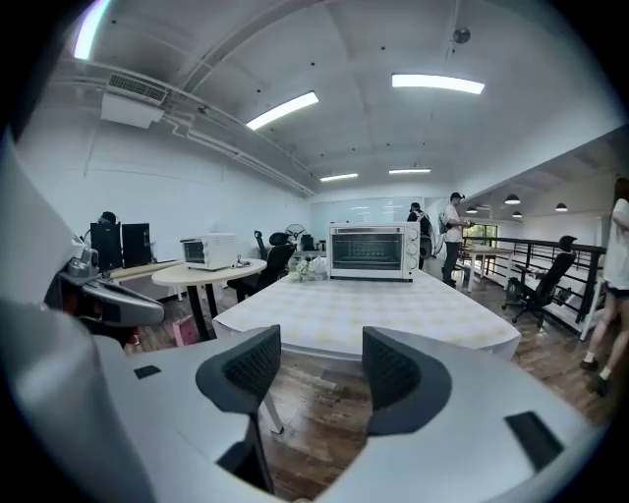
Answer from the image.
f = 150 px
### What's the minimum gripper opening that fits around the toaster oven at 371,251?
260mm.

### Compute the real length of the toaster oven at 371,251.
442mm.

